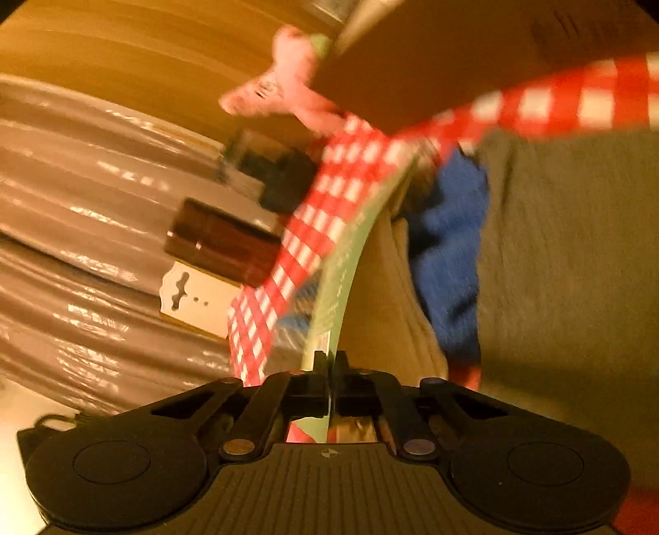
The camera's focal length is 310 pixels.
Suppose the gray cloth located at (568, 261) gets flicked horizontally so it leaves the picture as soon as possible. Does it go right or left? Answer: Right
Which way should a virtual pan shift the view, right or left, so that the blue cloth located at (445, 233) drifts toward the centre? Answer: Right
